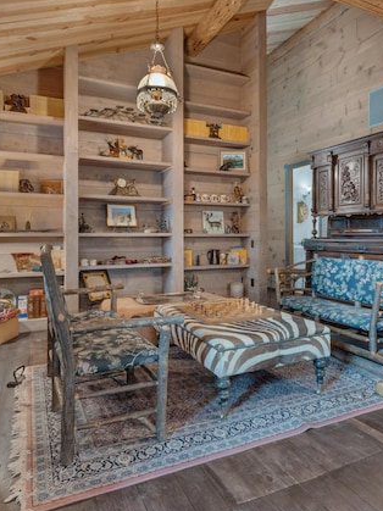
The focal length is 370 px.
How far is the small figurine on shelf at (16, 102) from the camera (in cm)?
387.7
